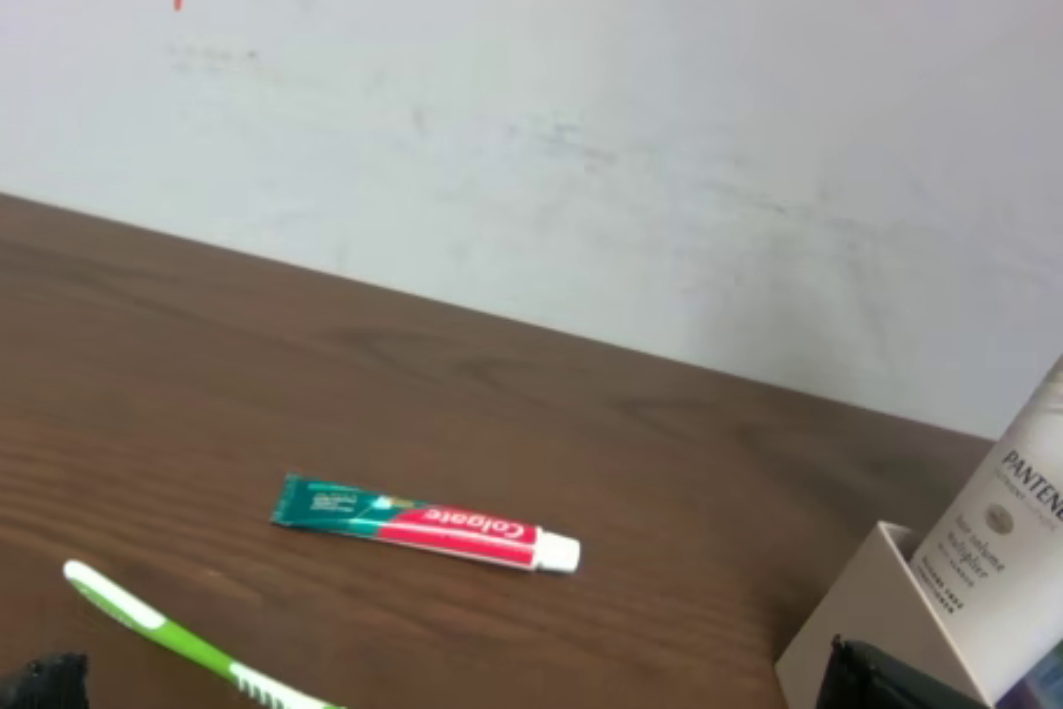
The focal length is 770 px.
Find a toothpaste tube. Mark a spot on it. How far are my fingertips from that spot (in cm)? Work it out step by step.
Where the fingertips would meet: at (432, 686), depth ≈ 9.5 cm
Toothpaste tube: at (332, 508), depth ≈ 36.2 cm
Forward = object depth − fingertip depth = 36.2 − 9.5 = 26.7 cm
Right of the fingertips ≈ -5.0 cm
Down from the fingertips ≈ 0.9 cm
Distance = √(forward² + right² + down²) = √(26.7² + (-5.0)² + 0.9²) = 27.2 cm
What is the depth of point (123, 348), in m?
0.454
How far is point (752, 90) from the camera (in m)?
0.526
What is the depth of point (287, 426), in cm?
42.7
